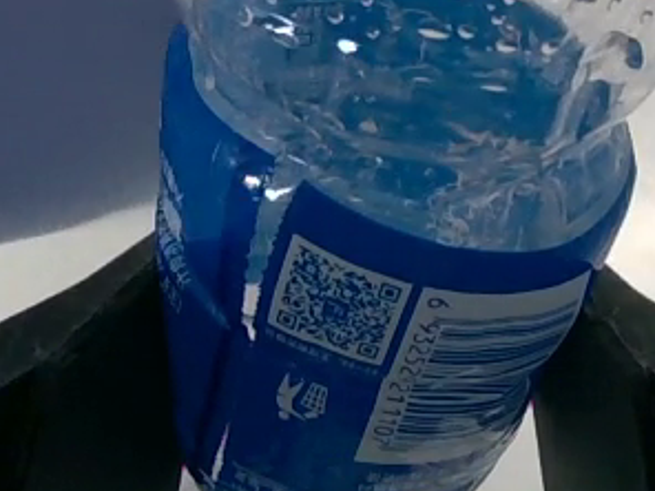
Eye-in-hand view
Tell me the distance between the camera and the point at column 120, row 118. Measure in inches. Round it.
It's about 17 inches away.
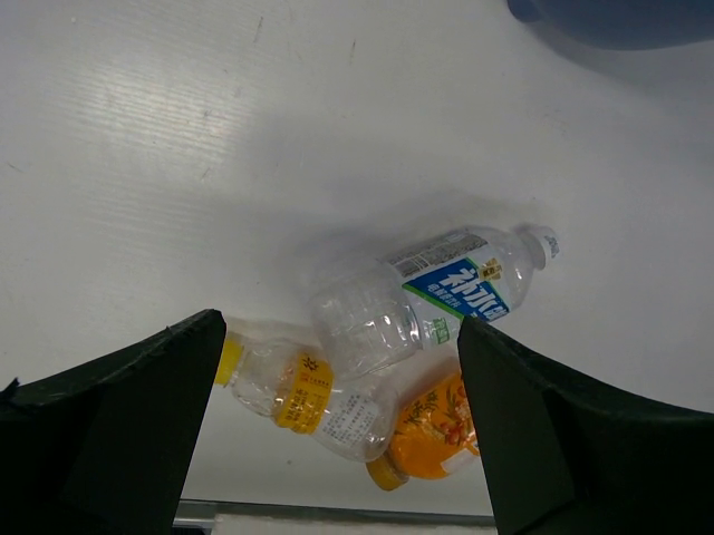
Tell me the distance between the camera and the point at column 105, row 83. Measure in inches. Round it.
It's about 11 inches away.
